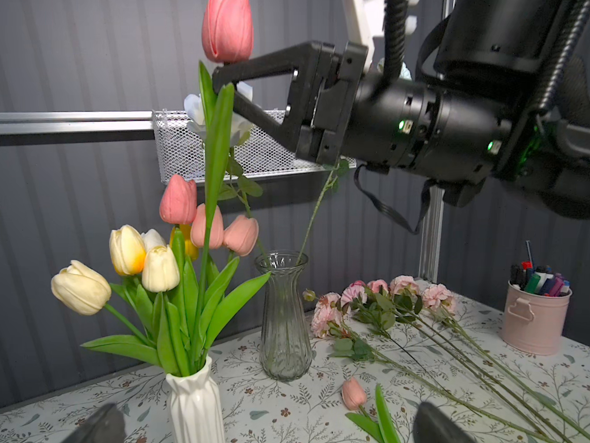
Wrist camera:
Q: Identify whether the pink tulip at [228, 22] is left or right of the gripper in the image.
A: Left.
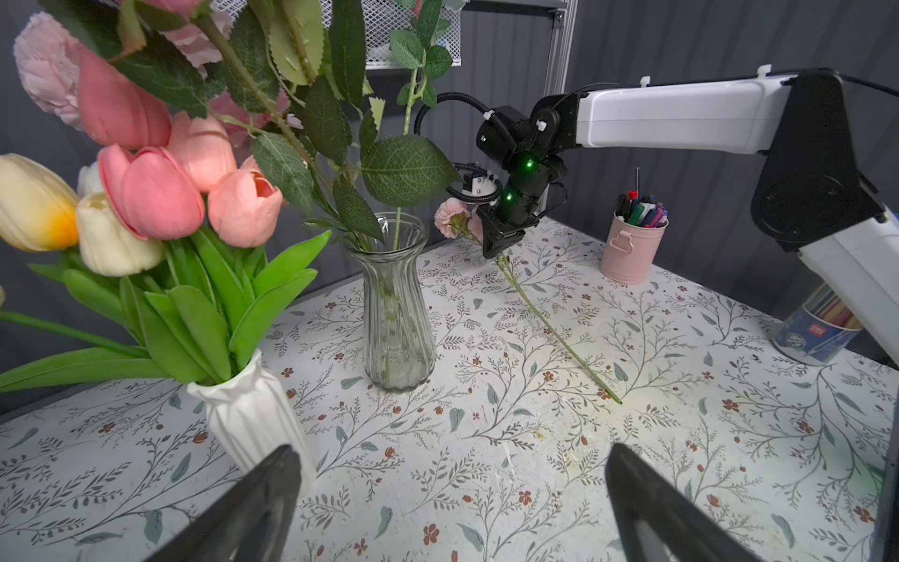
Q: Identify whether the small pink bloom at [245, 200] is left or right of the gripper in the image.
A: Left.
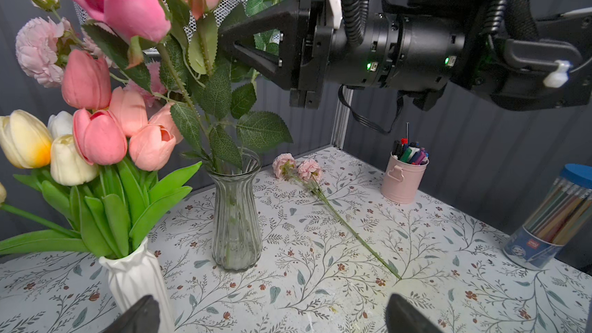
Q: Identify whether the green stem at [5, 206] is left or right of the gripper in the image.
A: Left.
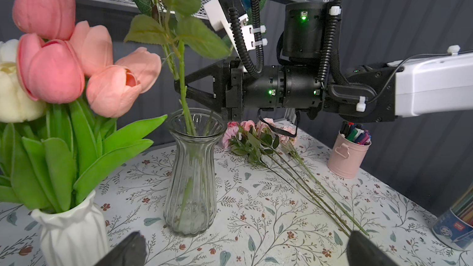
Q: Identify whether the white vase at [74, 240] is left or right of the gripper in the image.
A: Left.
